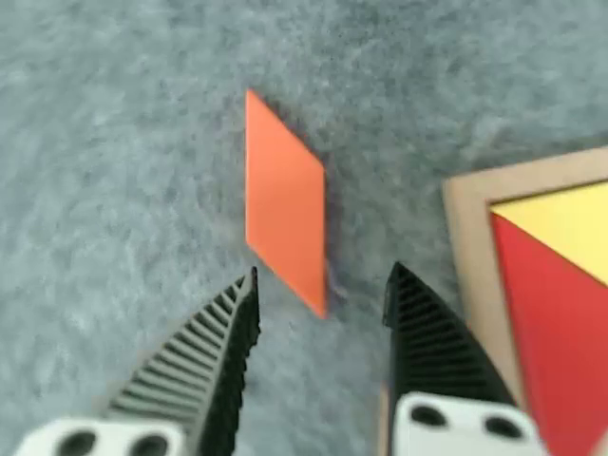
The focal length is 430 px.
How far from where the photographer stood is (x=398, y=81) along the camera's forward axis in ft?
0.50

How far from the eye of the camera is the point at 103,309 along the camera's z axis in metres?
0.15

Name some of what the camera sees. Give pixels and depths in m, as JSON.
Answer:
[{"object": "flat orange parallelogram", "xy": [283, 200], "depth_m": 0.148}]

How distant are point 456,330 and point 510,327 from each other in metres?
0.06

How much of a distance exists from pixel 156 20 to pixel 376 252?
0.12m

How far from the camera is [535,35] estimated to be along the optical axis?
14.6 centimetres

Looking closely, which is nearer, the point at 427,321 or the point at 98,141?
the point at 427,321

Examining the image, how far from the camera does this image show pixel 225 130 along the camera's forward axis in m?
0.15

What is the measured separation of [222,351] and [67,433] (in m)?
0.03

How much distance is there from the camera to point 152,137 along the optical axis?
0.15 m

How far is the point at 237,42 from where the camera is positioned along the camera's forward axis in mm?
159

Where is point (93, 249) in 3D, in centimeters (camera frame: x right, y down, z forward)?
(-7.1, 0.9, 15.1)

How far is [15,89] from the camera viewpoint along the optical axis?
15.8cm

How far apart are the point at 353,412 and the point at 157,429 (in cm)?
9.3

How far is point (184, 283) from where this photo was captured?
0.492ft

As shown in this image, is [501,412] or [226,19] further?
[226,19]

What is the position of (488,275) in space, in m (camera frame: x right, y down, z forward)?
(0.064, 0.017, 0.144)

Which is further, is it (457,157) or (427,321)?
(457,157)
